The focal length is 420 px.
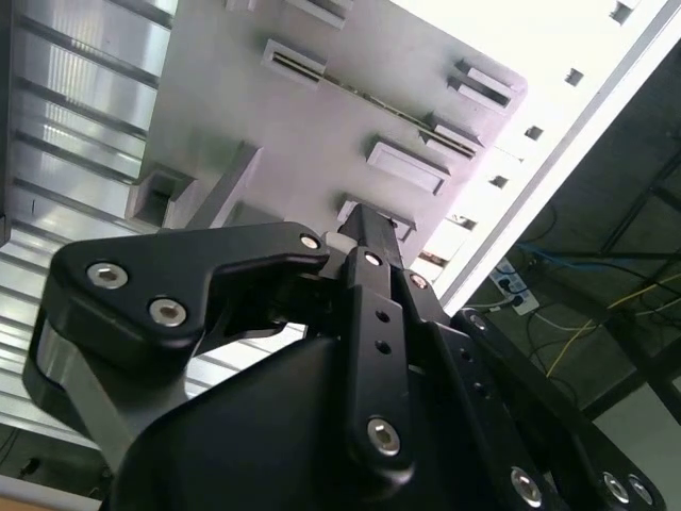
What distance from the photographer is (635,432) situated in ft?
4.918

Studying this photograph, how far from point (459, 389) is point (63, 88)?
1.049 ft

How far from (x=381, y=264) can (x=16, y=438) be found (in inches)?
100.31

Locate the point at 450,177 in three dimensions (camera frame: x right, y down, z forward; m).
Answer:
(0.076, -0.051, 0.287)

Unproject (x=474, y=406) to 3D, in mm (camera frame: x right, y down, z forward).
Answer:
(25, 29, 79)

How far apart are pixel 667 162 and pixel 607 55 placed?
112.4cm

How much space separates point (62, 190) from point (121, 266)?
0.305 metres

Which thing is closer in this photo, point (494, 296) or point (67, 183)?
point (67, 183)

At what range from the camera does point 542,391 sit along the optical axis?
0.338ft

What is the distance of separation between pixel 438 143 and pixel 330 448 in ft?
0.757

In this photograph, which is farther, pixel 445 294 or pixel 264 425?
pixel 445 294

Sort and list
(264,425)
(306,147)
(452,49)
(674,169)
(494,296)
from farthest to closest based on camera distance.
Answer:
(494,296)
(674,169)
(306,147)
(452,49)
(264,425)

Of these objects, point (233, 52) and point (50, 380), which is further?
point (233, 52)

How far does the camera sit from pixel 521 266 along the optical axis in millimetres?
1301

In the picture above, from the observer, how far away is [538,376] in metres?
0.109

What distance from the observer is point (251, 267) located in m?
0.097

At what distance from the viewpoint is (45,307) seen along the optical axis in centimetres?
7.2

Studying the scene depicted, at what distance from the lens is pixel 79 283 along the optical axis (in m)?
0.068

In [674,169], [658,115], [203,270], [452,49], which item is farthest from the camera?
[674,169]

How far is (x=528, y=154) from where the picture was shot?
29.7cm

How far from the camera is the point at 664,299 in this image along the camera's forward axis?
53.03 inches

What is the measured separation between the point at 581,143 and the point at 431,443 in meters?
0.284

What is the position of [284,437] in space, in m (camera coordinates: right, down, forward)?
(-0.008, 0.029, 0.065)
